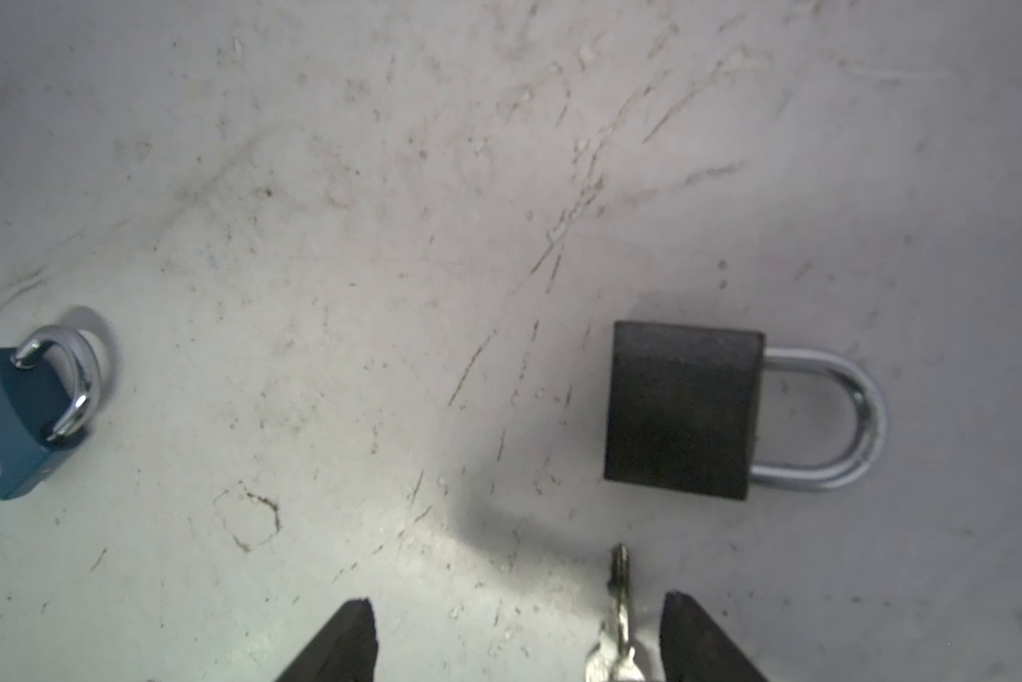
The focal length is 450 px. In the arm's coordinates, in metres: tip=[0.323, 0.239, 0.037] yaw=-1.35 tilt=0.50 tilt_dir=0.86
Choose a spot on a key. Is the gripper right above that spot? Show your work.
Key: pixel (621, 641)
Spot straight below the gripper: (531, 572)
Offset right in the image ≈ 0.023 m
Offset up in the image ≈ -0.013 m
Image right, in the arm's axes = (cos(yaw), sin(yaw)) = (cos(-1.35), sin(-1.35)) = (0.219, -0.976)
Image up, in the arm's axes = (-sin(yaw), cos(yaw)) = (0.976, 0.219)
Move = offset right × image right + offset up × image up = 0.023 × (0.219, -0.976) + (-0.013) × (0.976, 0.219) = (-0.008, -0.025) m
New position = tip + move = (0.323, 0.239) + (-0.008, -0.025) = (0.315, 0.214) m
Distance to move = √((-0.008)² + (-0.025)²) = 0.026 m
Lined up (within 0.02 m)? 0.026 ≥ 0.02, so no
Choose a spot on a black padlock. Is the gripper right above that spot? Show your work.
Black padlock: pixel (684, 409)
Spot straight below the gripper: (531, 572)
Offset right in the image ≈ 0.034 m
Offset up in the image ≈ 0.043 m
Image right, in the arm's axes = (cos(yaw), sin(yaw)) = (cos(-1.35), sin(-1.35)) = (0.219, -0.976)
Image up, in the arm's axes = (-sin(yaw), cos(yaw)) = (0.976, 0.219)
Move = offset right × image right + offset up × image up = 0.034 × (0.219, -0.976) + 0.043 × (0.976, 0.219) = (0.049, -0.024) m
New position = tip + move = (0.323, 0.239) + (0.049, -0.024) = (0.372, 0.215) m
Distance to move = √(0.049² + (-0.024)²) = 0.055 m
Lined up (within 0.02 m)? 0.055 ≥ 0.02, so no
